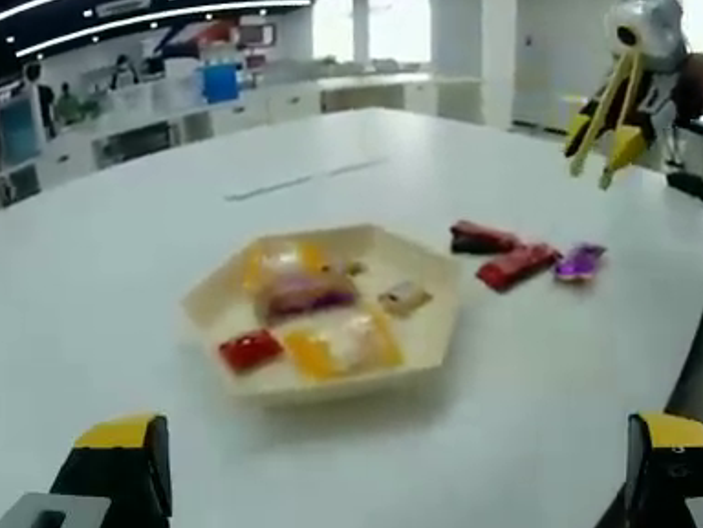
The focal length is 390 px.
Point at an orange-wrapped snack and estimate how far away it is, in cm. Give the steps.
Position in the image: (356, 345)
Opposite edges: (290, 354), (392, 334)
Size in pixels = sqrt((392 - 290)^2 + (354 - 334)^2) = 104 px
Actual size ≈ 7.0 cm
Distance from the camera = focal length * actual size / size in pixels = 390 * 7.0 / 104 = 26.2 cm
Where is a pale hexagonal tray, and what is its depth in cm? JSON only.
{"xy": [218, 305], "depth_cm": 29.2}
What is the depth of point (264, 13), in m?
5.685
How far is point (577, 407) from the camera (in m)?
0.215
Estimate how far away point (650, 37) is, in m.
0.259
